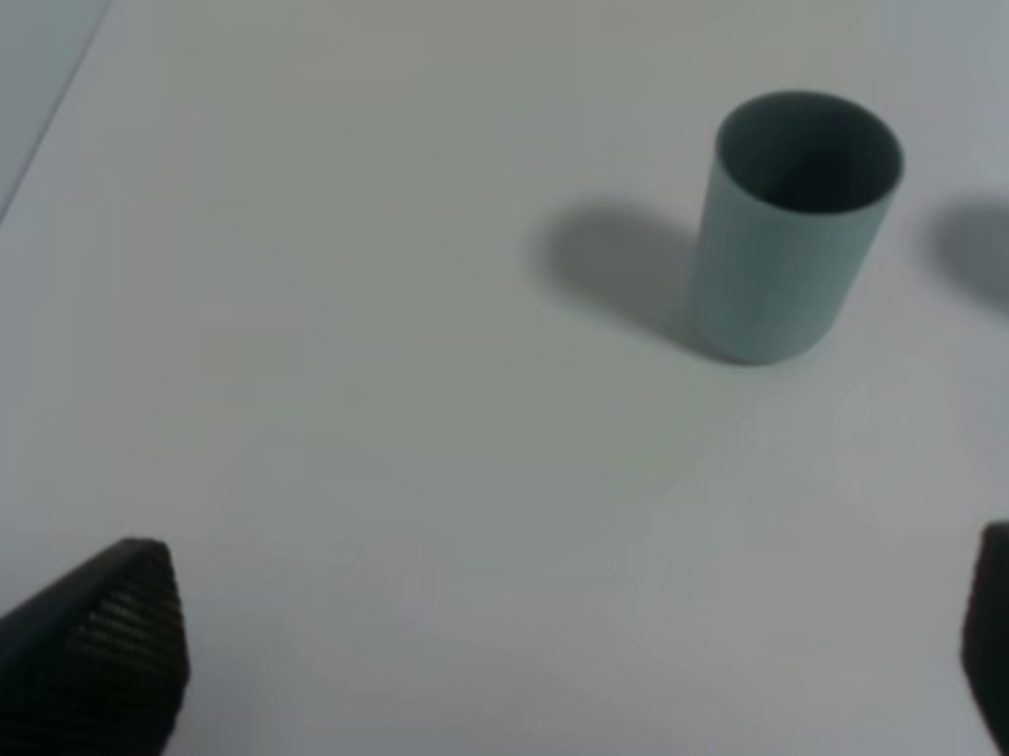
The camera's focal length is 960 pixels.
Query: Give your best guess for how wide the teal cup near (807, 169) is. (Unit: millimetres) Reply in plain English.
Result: In reality, the teal cup near (807, 169) is 63 millimetres wide.
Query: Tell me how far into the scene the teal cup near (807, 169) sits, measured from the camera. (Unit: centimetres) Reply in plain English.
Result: From the lens, the teal cup near (807, 169) is about 38.9 centimetres away.
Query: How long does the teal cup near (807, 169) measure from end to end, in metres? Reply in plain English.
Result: A ruler laid along the teal cup near (807, 169) would read about 0.111 metres.
